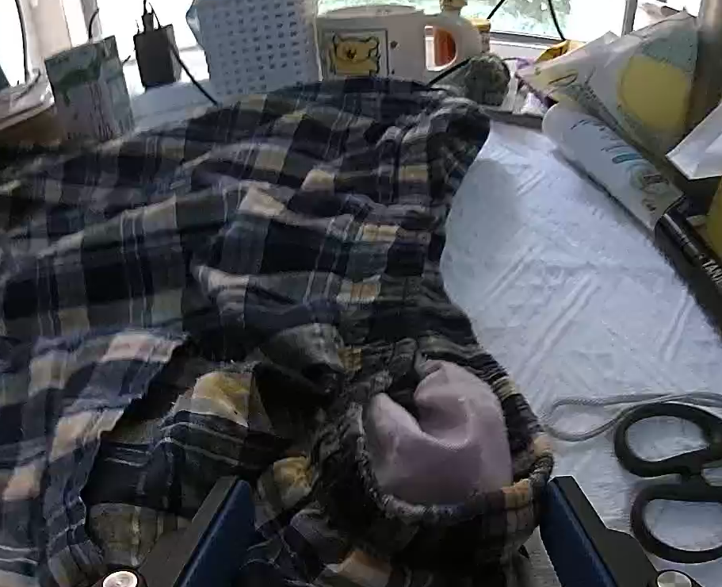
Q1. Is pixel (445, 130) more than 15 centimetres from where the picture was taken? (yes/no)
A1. yes

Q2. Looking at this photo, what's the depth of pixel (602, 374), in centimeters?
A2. approximately 16.3 centimetres

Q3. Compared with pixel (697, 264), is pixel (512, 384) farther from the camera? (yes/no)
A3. no

